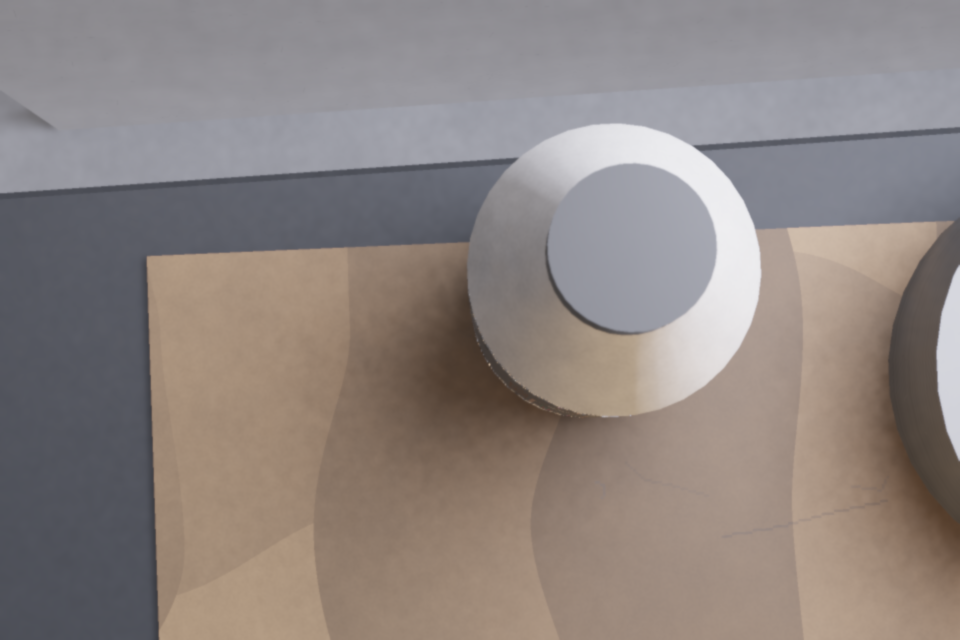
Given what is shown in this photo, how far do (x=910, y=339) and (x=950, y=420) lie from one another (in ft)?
0.110

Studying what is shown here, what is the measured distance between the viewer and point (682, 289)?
301 mm

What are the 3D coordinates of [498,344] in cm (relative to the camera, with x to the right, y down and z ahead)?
(0.4, 0.5, 34.2)

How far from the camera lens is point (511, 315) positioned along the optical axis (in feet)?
1.094

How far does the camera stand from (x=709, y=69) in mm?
1298

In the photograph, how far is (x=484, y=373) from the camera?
0.445m

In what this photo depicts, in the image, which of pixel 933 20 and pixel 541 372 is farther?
pixel 933 20

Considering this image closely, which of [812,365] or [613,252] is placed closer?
[613,252]

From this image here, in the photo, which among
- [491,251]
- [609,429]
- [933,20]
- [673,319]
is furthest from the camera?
[933,20]

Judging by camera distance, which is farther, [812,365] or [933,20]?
[933,20]

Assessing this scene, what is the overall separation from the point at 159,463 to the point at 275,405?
3.4 cm

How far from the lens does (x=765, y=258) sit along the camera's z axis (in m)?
0.446

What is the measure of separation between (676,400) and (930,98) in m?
1.085

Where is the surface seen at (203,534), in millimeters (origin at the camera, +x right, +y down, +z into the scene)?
(-72, 56, 442)

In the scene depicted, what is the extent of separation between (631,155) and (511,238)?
0.028 metres

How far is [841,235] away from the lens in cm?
44.7

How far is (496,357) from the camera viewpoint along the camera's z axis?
0.345 meters

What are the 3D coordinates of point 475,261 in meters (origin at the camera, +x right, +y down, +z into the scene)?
(-0.001, -0.012, 0.342)

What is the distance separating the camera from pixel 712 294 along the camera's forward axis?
0.326m

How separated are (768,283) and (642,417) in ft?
0.158

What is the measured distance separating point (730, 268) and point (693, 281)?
0.107 ft

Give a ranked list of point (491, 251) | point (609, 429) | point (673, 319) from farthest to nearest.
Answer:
point (609, 429) > point (491, 251) > point (673, 319)

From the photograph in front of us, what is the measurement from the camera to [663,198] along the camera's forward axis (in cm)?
30.2
